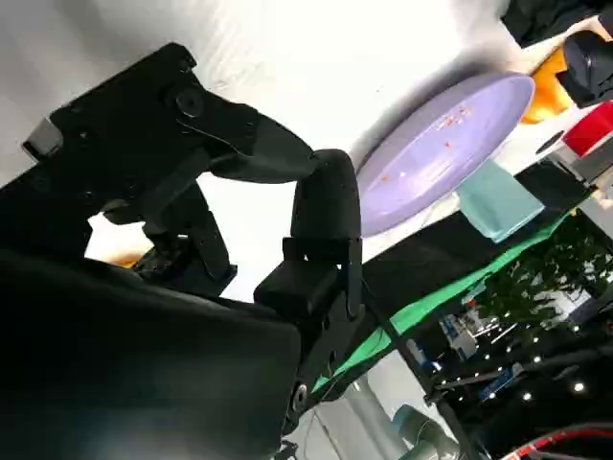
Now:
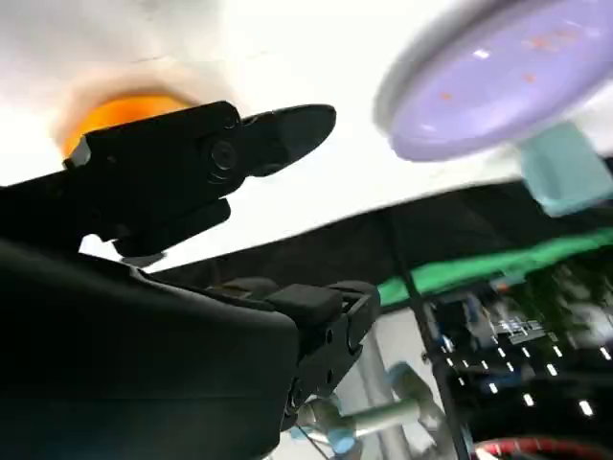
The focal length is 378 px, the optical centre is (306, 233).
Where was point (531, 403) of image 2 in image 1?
[529, 397]
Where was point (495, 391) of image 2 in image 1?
[493, 396]
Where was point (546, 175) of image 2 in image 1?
[483, 210]
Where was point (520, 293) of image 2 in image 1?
[485, 298]
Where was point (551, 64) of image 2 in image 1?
[461, 131]
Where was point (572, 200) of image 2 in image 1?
[512, 226]
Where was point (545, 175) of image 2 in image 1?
[482, 211]
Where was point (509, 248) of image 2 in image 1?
[466, 269]
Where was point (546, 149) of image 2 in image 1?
[475, 187]
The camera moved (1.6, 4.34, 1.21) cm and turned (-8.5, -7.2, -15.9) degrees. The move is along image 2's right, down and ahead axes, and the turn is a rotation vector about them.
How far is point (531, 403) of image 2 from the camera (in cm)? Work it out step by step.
Same point in image 1: (529, 397)
Lens distortion: small
Without the rotation = (529, 397) rotated by (8.5, 7.2, 15.9) degrees = (532, 405)
Disparity in y = 405 − 403 = 2 px, too small to triangulate
Depth ≈ 490.9 cm
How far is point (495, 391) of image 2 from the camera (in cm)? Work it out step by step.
Same point in image 1: (493, 396)
Lens distortion: small
Without the rotation = (493, 396) rotated by (8.5, 7.2, 15.9) degrees = (496, 392)
Disparity in x = 496 − 495 = 1 px, too small to triangulate
Depth ≈ 518.5 cm
